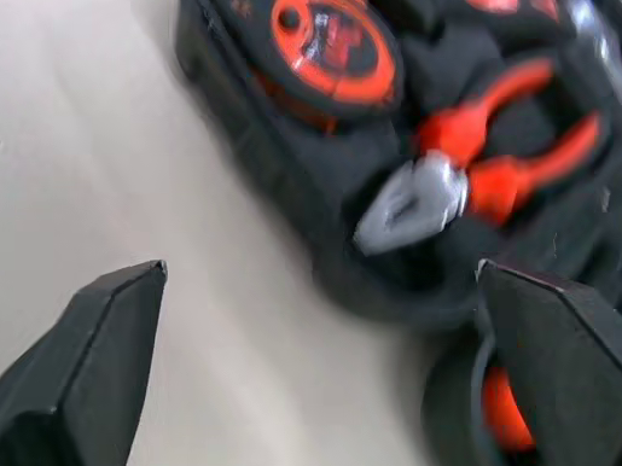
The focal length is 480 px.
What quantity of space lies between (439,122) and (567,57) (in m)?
0.091

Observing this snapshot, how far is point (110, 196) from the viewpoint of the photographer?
0.461ft

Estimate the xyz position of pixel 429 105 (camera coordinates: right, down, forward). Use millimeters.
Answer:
(43, -47, 179)

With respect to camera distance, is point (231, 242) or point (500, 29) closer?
point (231, 242)

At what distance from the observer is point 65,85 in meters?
0.148

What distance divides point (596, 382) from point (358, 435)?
0.089 metres

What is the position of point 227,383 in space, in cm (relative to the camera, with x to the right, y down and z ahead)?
(-2.4, 4.3, 13.2)

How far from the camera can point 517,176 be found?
6.74 inches

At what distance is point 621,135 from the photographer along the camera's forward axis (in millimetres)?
210

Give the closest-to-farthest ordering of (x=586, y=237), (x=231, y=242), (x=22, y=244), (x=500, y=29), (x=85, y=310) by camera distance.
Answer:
(x=85, y=310)
(x=22, y=244)
(x=231, y=242)
(x=586, y=237)
(x=500, y=29)

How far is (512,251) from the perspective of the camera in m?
0.165

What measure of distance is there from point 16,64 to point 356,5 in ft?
0.384

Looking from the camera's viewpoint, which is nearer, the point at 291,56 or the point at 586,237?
the point at 291,56

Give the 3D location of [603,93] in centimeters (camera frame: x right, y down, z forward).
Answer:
(12.8, -6.1, 21.8)

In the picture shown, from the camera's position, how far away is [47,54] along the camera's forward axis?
15.0 centimetres

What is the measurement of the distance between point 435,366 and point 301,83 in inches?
4.03

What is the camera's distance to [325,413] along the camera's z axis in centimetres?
14.1

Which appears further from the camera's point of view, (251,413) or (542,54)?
(542,54)

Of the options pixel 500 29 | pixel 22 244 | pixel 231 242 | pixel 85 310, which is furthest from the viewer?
pixel 500 29

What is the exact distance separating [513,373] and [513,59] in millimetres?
162

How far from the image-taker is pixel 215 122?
166 millimetres

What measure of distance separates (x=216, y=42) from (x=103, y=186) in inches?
2.22

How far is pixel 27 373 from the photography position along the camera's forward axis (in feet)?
0.195
